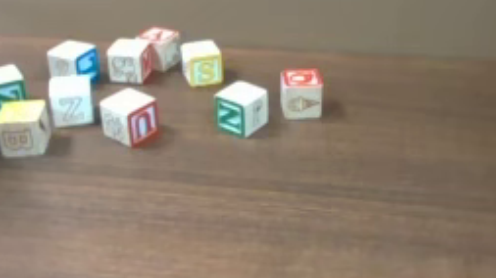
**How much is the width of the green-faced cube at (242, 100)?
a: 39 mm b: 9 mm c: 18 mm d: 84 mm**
a

